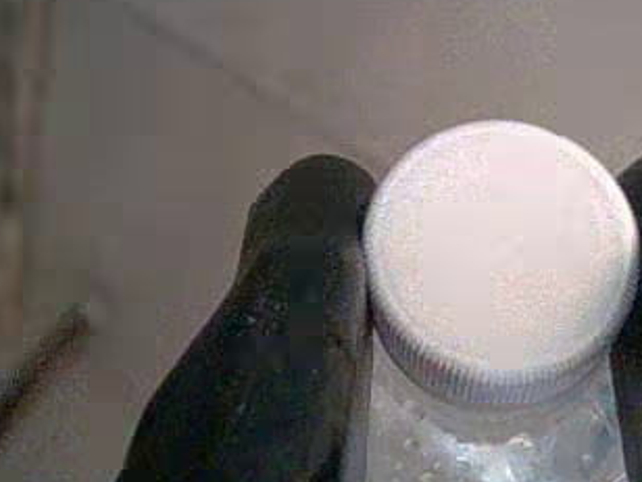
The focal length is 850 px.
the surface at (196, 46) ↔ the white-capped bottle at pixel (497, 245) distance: 27.6 in.
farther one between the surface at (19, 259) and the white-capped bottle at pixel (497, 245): The surface at (19, 259).
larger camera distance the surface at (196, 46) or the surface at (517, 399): The surface at (196, 46).
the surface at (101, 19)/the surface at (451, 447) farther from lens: The surface at (101, 19).
